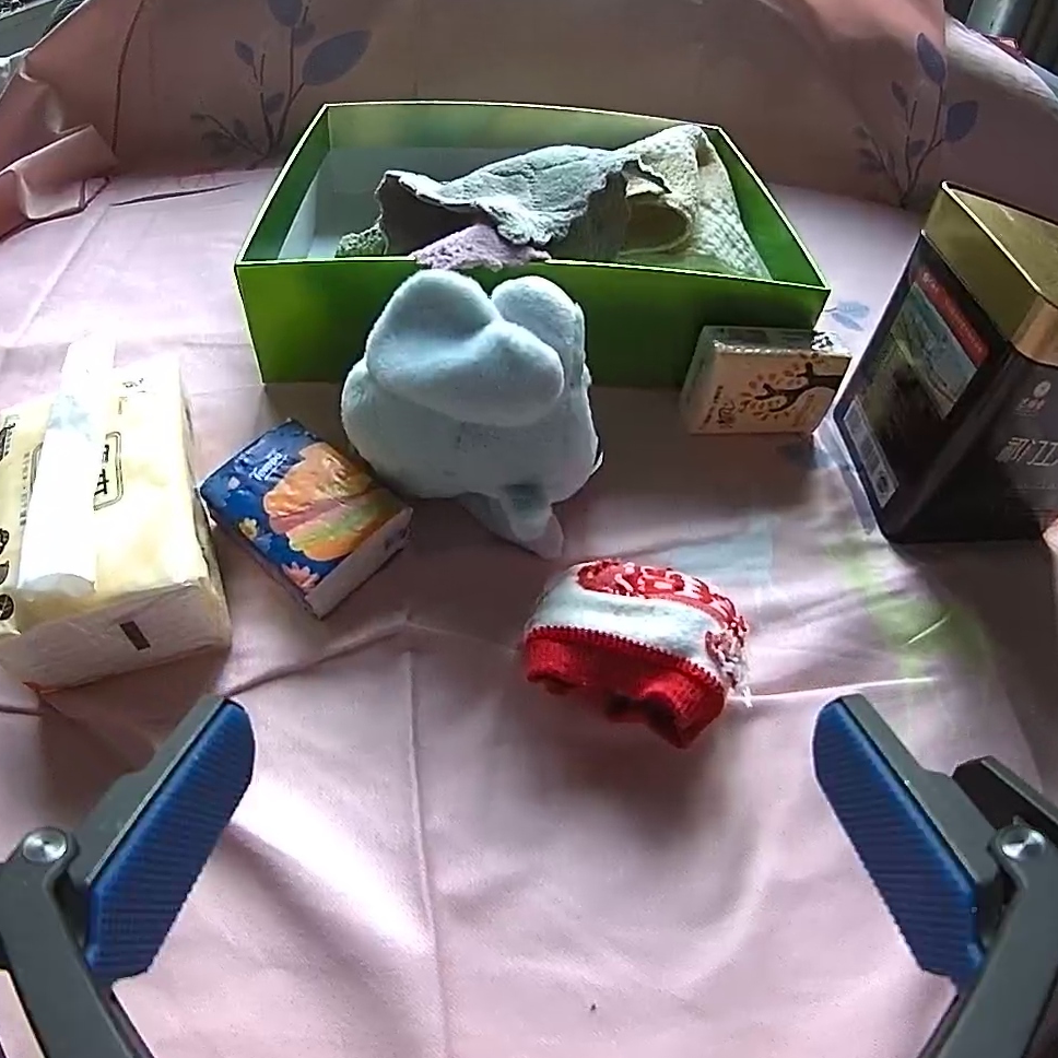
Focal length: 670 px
Distance of the pink sheet at (493, 948) relative to the green box at (310, 307)? Measure in centimetres. Answer: 25.8
Determine the physical width of the red-and-white knit at (650, 643). Measure in centimetres. Answer: 7.1
Range to the red-and-white knit at (650, 643)? Measure in centimetres. Answer: 20.1
